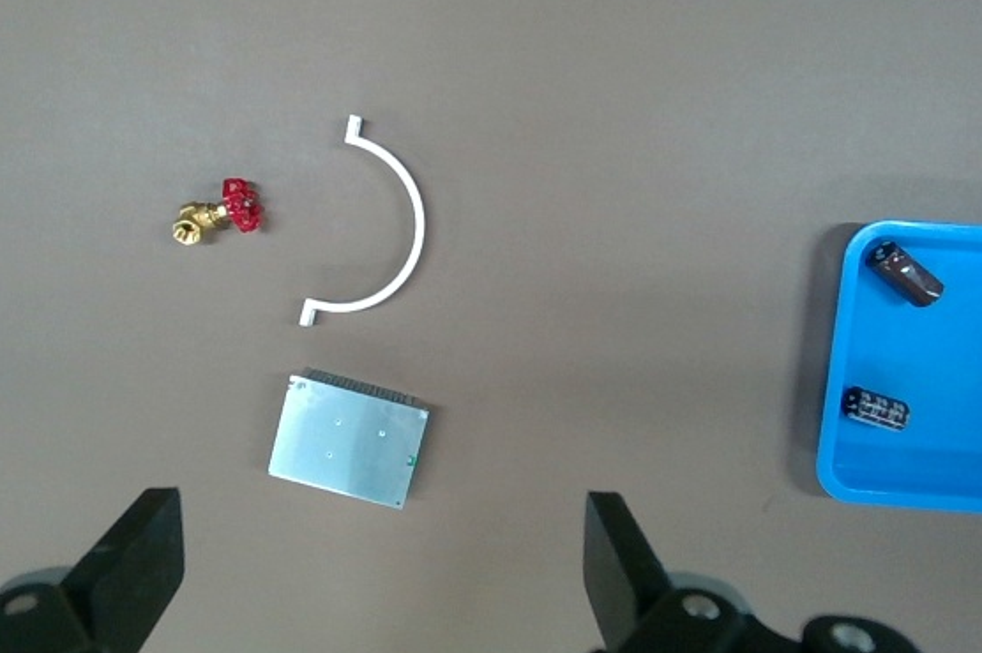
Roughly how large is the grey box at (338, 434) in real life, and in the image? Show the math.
Physical size ~ 13.0 cm
Edge pixels: (281, 419), (417, 455)
Size in the image = sqrt((417 - 281)**2 + (455 - 419)**2) = 141 px
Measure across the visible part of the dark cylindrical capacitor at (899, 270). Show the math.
Physical size ~ 7.0 cm
Edge pixels: (874, 248), (935, 301)
Size in the image = sqrt((935 - 874)**2 + (301 - 248)**2) = 81 px
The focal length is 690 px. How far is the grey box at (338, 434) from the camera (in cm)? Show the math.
Depth = focal length * physical size / size in the image = 690 * 13.0 / 141 = 63.6 cm
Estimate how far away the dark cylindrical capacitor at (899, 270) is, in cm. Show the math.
Depth = focal length * physical size / size in the image = 690 * 7.0 / 81 = 59.6 cm
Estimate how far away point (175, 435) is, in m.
0.669
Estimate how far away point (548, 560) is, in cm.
67.2
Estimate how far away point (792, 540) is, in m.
0.665
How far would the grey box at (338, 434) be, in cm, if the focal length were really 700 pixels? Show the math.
Depth = focal length * physical size / size in the image = 700 * 13.0 / 141 = 64.5 cm
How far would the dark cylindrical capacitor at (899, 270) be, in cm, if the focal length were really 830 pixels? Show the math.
Depth = focal length * physical size / size in the image = 830 * 7.0 / 81 = 71.7 cm
